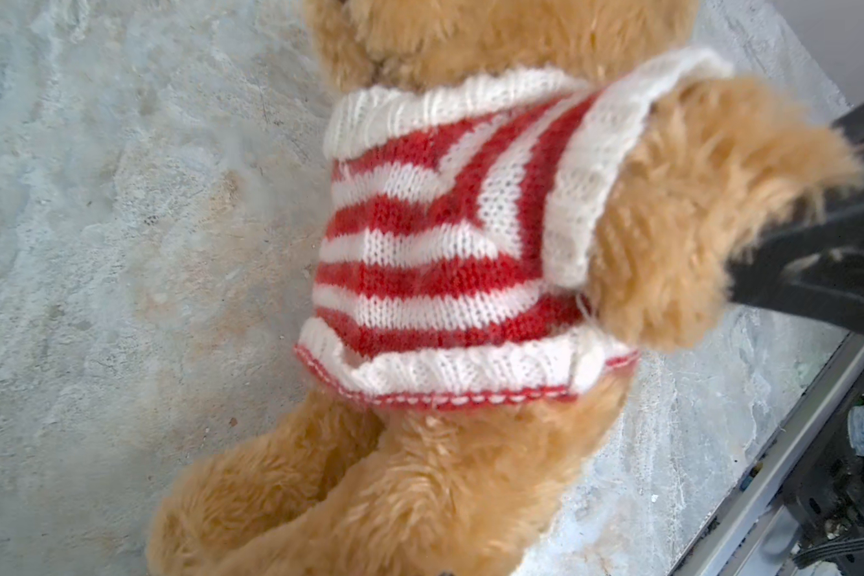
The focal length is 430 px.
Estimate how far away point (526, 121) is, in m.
0.10
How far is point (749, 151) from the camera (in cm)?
7.5
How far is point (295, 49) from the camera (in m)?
0.27
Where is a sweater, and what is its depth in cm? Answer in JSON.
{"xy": [437, 238], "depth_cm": 10.0}
